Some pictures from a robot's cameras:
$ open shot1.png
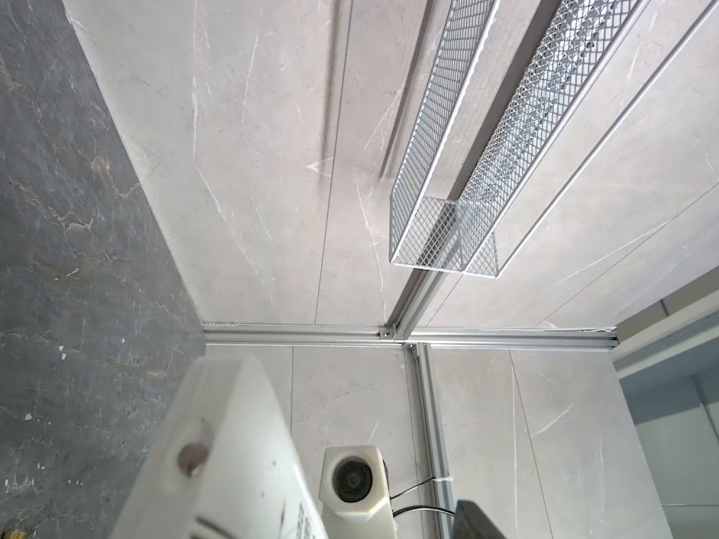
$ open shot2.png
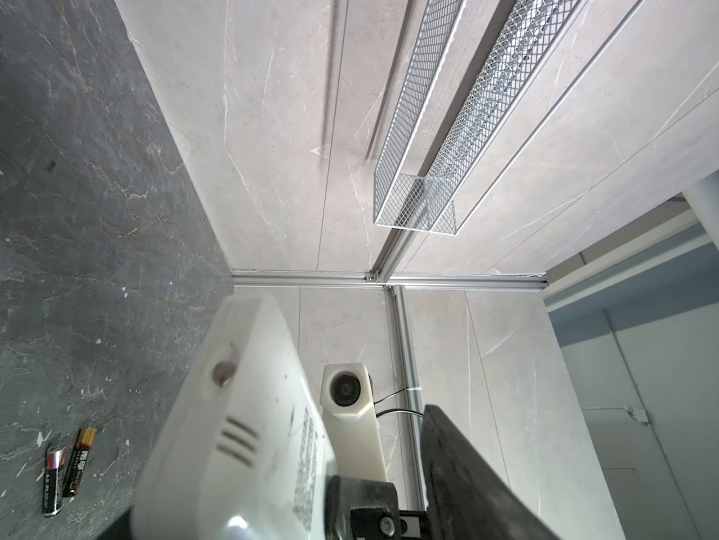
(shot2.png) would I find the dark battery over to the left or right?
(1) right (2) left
(2) left
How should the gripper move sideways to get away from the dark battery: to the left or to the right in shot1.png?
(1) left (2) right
(2) right
